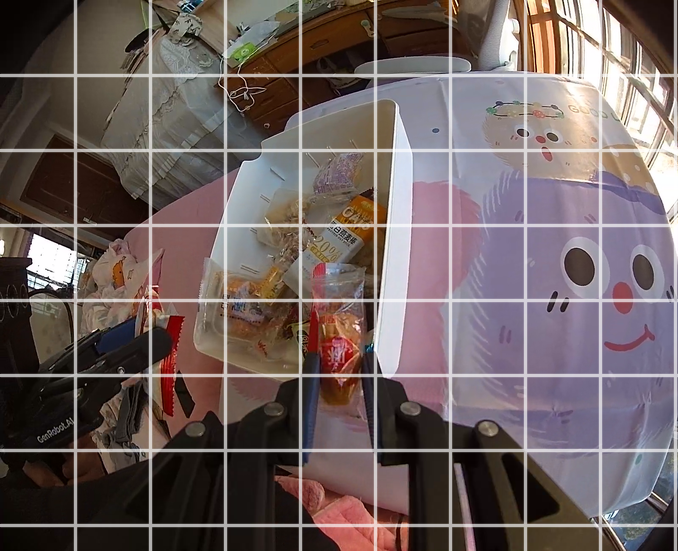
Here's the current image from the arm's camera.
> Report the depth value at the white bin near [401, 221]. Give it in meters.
0.232 metres
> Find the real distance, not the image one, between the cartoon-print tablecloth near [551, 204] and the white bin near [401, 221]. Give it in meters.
0.183 metres
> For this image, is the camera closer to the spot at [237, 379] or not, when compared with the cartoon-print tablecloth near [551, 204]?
no
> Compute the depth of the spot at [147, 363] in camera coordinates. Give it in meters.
0.117 metres
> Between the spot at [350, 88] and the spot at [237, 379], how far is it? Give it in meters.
1.545 metres
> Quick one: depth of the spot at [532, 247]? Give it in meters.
0.210 metres
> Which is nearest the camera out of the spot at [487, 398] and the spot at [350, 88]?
the spot at [487, 398]
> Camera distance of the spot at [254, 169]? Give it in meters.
0.367 metres
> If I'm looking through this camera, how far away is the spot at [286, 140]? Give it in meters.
0.333 metres
